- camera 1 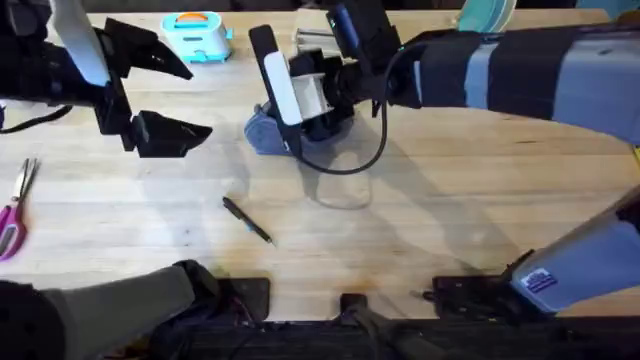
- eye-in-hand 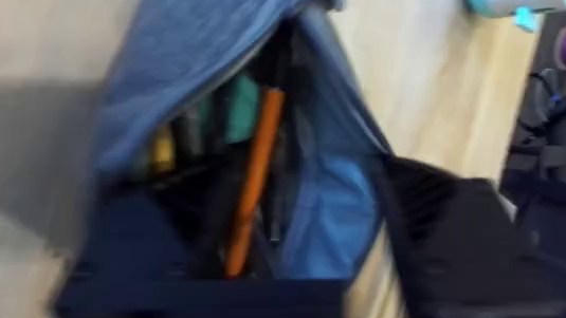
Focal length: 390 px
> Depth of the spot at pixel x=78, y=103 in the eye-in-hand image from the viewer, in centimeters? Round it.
20 centimetres or so.
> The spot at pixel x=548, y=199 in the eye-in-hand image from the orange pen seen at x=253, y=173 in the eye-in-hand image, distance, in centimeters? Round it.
Estimated: 106 centimetres.
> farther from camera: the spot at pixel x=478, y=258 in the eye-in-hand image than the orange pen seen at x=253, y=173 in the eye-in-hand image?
no
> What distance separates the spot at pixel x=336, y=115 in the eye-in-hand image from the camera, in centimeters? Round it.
That's 21 centimetres.
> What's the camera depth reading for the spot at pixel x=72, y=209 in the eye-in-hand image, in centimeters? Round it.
Approximately 21 centimetres.
